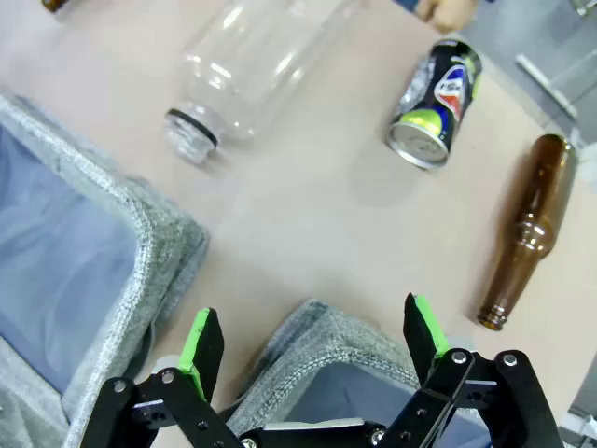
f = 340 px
### What's nearer the camera in this picture, the surface at [66, 380] or the surface at [534, 78]?
The surface at [66, 380].

### In this picture, how far from the camera is the dark can at [436, 104]? Roughly is fine. Say it as you would aloud.
Twenty-three centimetres.

### Report the depth value at the surface at [240, 205]. Roughly is fine. Say it as you would aloud.
Twenty-five centimetres.

### How far does the surface at [538, 154] lie from the point of view of this shot? Roughly is fine. Say it as you would aloud.
Twenty-six centimetres.

### What's the camera depth reading for the surface at [102, 141]? Roughly is fine. Say it as you would aloud.
Twenty-four centimetres.

### Estimate how far from the lens the surface at [451, 105] is. Roughly is fine. Say it as you would aloud.
Twenty-three centimetres.

### From the dark can at [436, 104], how far is the surface at [240, 205]? Roughly is fine. Say it as you would aloud.
Seventeen centimetres.

### Along the viewing direction, how far away is the surface at [165, 81]? Roughly is fine. Say it as you would aloud.
Twenty-five centimetres.

